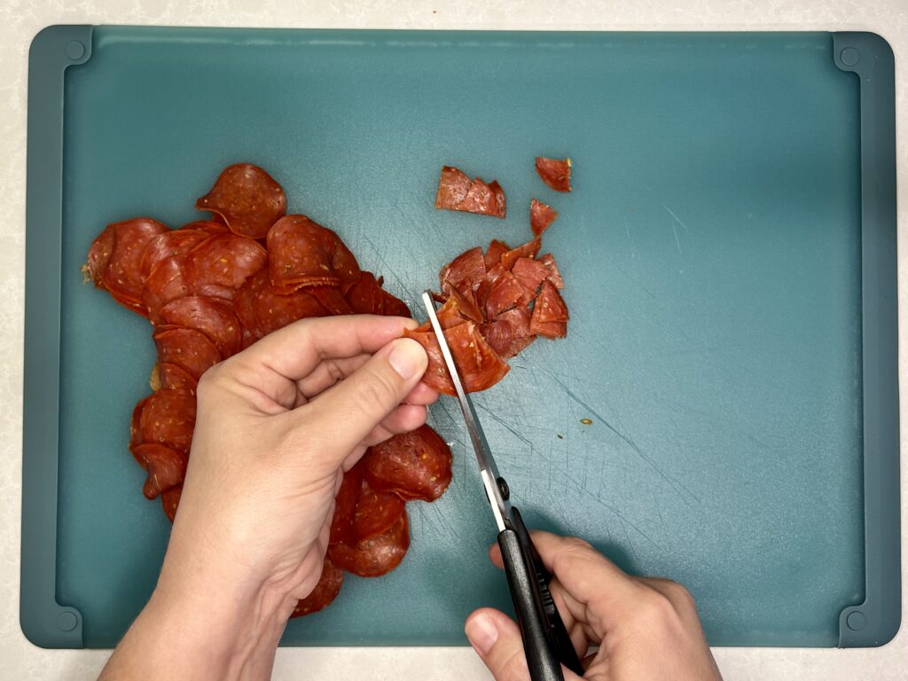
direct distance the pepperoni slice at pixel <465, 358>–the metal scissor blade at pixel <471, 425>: 27 mm.
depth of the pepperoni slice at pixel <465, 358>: 475 mm.
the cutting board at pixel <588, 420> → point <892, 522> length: 141 mm.
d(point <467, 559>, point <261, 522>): 117 mm.
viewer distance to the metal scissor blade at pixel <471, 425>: 481 mm.
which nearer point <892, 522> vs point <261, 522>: Point <261, 522>.
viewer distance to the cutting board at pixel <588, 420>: 523 mm.
